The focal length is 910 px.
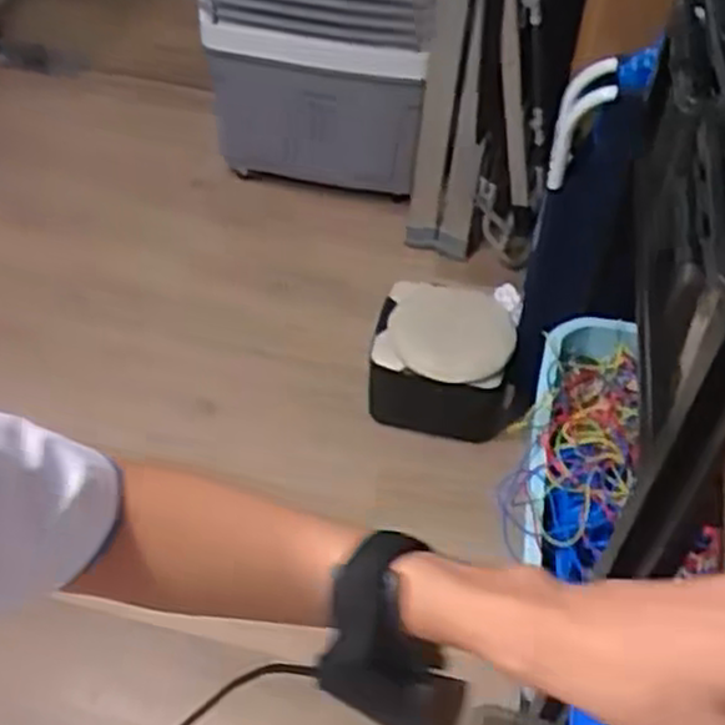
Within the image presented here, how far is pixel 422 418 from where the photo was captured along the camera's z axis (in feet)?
6.136

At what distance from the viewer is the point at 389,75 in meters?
2.062

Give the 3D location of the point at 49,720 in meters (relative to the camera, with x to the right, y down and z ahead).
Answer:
(-0.529, 0.605, 1.519)

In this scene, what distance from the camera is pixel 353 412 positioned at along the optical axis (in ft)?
6.383

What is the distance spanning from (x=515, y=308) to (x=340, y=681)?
151.0 cm

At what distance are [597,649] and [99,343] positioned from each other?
2129 mm

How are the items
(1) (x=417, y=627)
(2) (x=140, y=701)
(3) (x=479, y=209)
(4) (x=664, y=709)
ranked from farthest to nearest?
(3) (x=479, y=209) → (2) (x=140, y=701) → (1) (x=417, y=627) → (4) (x=664, y=709)

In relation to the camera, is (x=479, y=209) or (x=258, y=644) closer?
(x=258, y=644)

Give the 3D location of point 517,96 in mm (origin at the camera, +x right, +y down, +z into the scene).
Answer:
(328, -563, 1938)

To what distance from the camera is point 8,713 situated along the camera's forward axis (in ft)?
4.995

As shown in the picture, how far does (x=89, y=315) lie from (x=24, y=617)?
932mm

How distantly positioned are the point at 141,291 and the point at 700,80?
5.060 feet

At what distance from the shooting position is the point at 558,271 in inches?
67.19

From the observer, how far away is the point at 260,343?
2.116m

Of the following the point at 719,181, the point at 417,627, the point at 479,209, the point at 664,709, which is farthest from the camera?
the point at 479,209

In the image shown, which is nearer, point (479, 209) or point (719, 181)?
point (719, 181)

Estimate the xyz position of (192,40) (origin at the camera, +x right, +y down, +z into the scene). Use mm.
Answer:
(-483, -916, 2585)

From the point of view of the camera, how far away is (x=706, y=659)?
0.340 meters

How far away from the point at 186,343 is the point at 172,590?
5.895 feet

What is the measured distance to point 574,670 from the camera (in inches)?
13.76

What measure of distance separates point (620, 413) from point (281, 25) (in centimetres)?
122.3

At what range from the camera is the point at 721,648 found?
0.341 metres

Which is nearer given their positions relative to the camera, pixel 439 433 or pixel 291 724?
pixel 291 724
